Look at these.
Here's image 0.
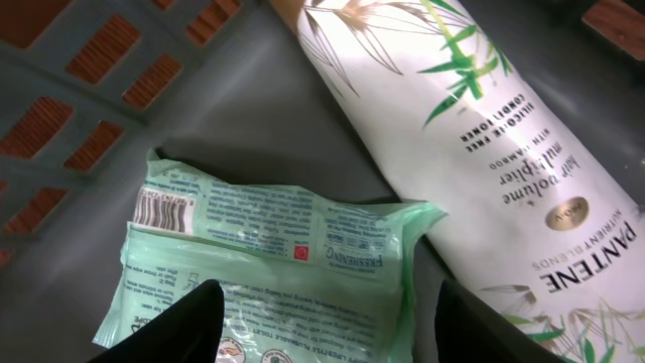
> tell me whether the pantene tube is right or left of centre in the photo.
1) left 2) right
2)
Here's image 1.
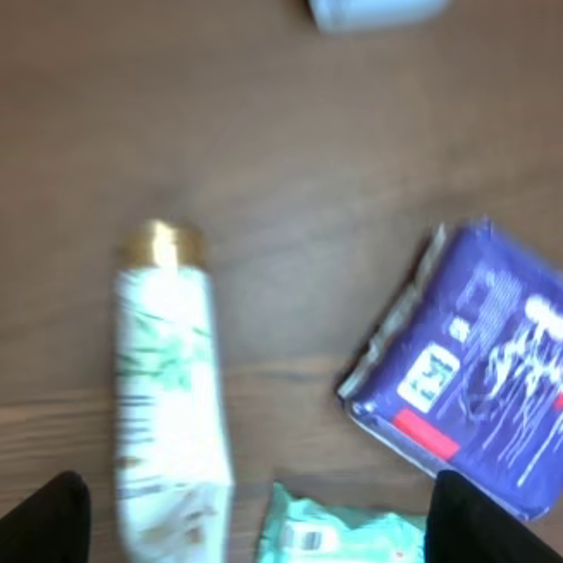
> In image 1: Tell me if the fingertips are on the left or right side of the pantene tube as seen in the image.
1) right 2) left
1)
